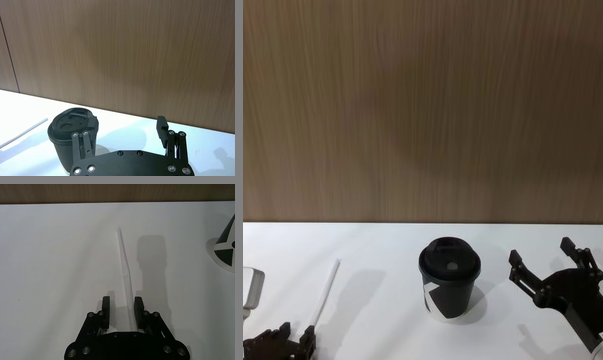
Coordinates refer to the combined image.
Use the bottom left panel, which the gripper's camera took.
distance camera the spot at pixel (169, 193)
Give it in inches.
Roughly 14.6 in

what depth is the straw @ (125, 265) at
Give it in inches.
Roughly 8.9 in

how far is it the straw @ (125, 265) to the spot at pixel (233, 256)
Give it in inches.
Roughly 6.4 in

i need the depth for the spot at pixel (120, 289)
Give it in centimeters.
Roughly 19.8 cm

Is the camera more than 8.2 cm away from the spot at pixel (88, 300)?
Yep

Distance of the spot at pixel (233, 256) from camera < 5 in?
Nope

